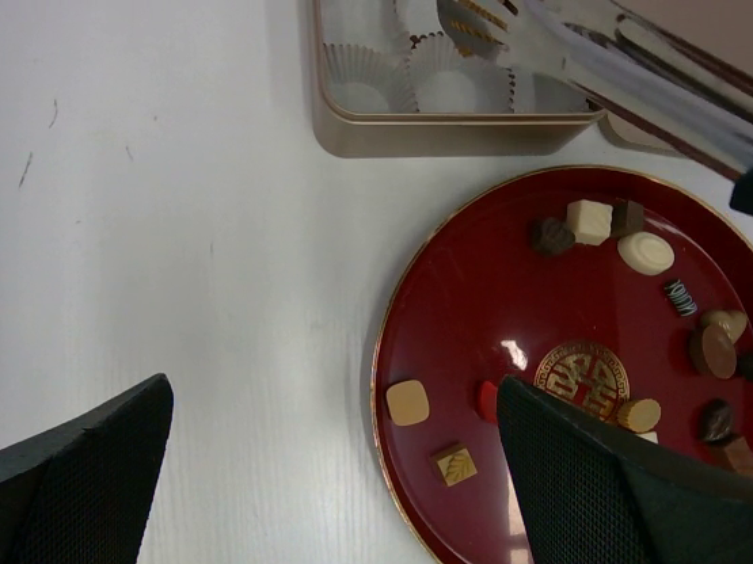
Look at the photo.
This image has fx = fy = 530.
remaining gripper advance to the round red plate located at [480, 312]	6.1 inches
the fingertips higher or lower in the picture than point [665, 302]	Lower
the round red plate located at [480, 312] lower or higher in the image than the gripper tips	Higher
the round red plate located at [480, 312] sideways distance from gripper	Right by 3.8 inches
